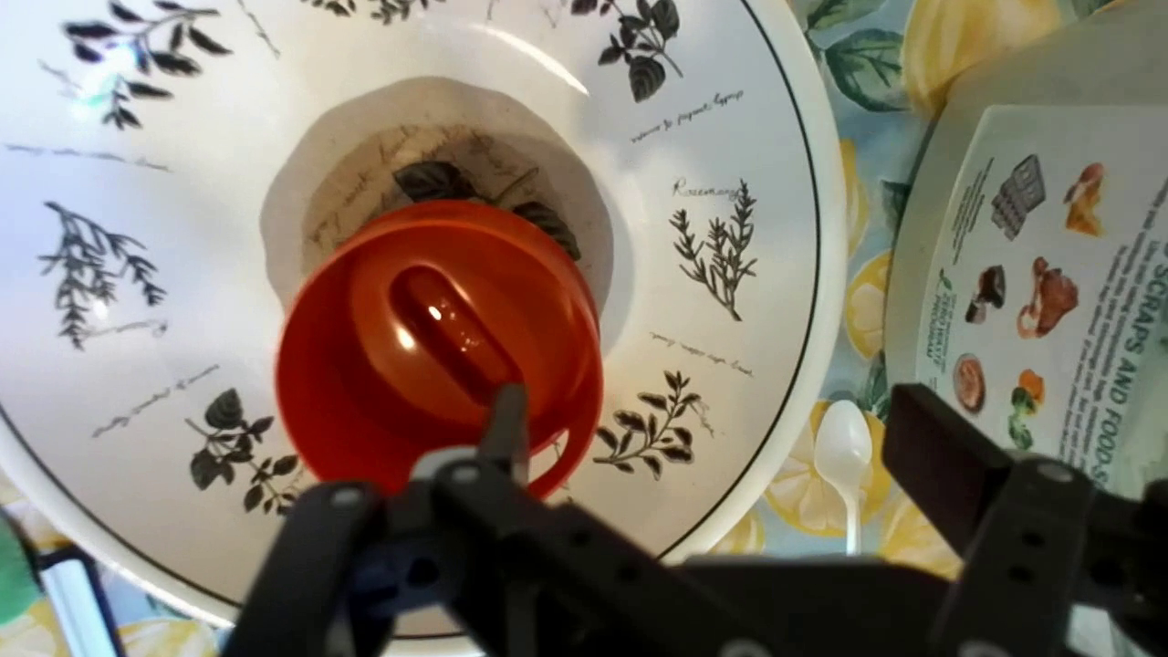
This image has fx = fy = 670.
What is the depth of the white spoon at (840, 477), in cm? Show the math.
Physical size ≈ 2.7 cm
Edge pixels: (819, 477), (870, 477)
Size in the image = 870 − 819 = 51 px
Depth = focal length × physical size / size in the image = 670 × 2.7 / 51 = 35.5 cm
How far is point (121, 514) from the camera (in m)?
0.270
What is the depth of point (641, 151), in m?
0.284
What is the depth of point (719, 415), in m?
0.293
